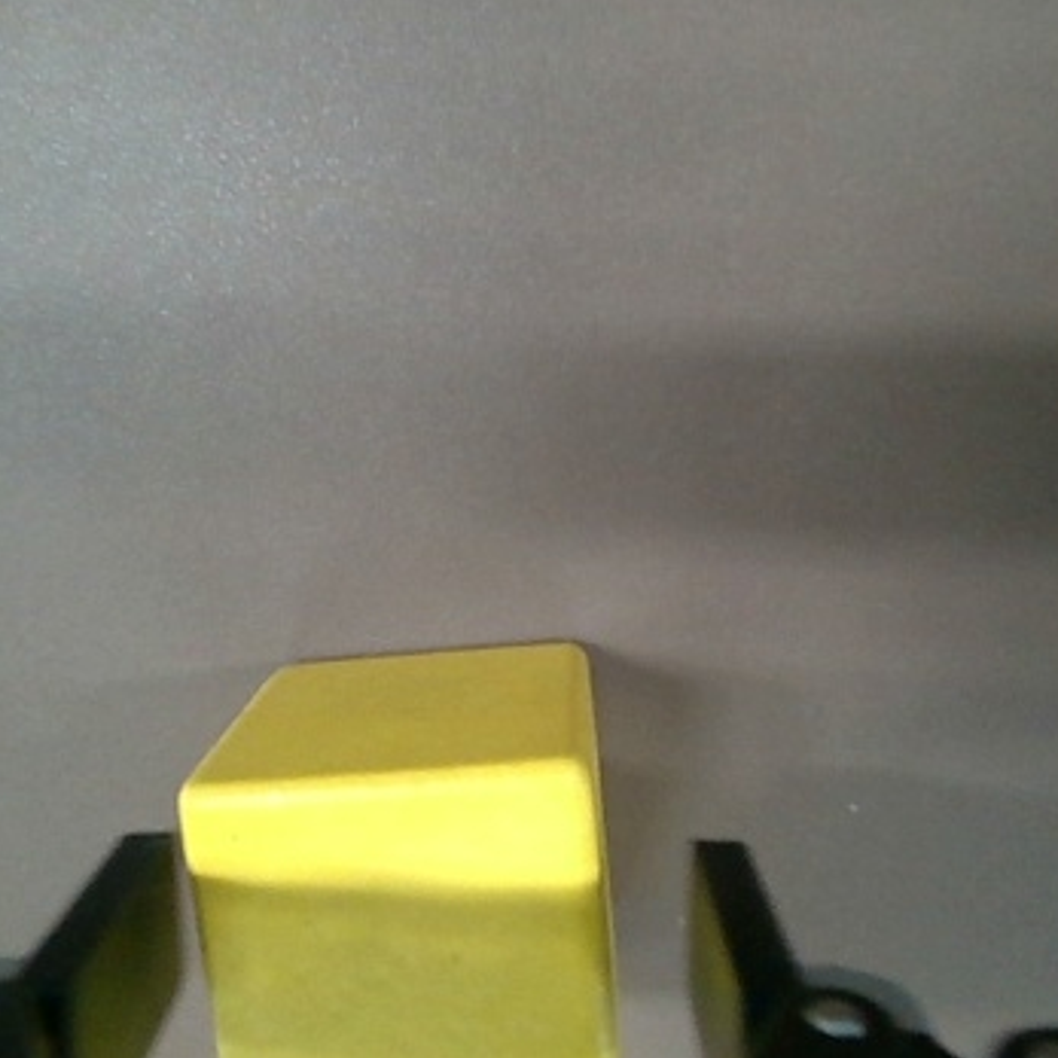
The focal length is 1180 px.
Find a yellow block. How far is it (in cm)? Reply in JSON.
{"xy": [394, 812], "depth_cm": 13.7}
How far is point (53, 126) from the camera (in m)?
0.17
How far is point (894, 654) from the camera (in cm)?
18.1
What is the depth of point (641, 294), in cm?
17.4
